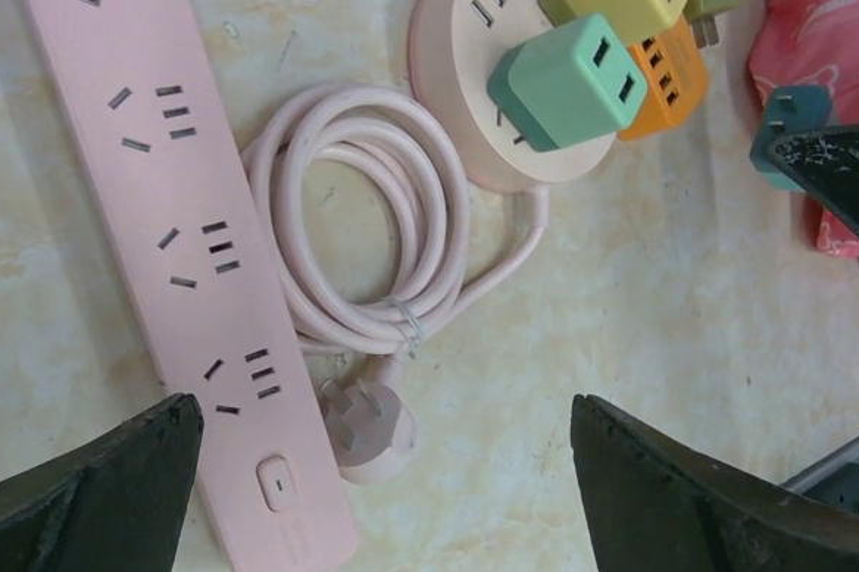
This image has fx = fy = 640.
> If you widened the canvas to add room next to the pink power strip on the side away from the plug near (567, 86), which edge would you extend, left or right?
left
> To centre the plug in the photo, should the plug be slid left or right, as seen from the camera?
left
